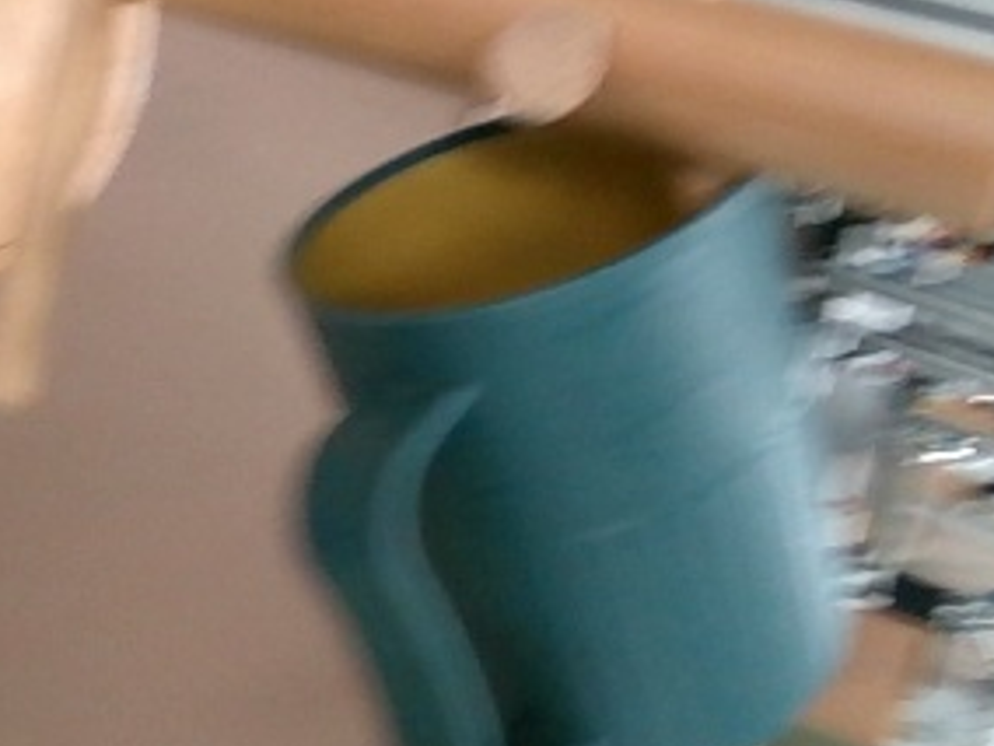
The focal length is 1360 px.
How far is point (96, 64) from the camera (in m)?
0.234
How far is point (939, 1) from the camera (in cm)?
77.3
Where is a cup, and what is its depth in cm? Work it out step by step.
Pixel: (565, 527)
Edge pixels: (306, 510), (812, 438)
Size in pixels = sqrt((812 - 306)**2 + (510 - 438)**2) = 511 px
Actual size ~ 8.2 cm
Depth = focal length * actual size / size in pixels = 1360 * 8.2 / 511 = 21.8 cm
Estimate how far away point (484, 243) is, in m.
0.221
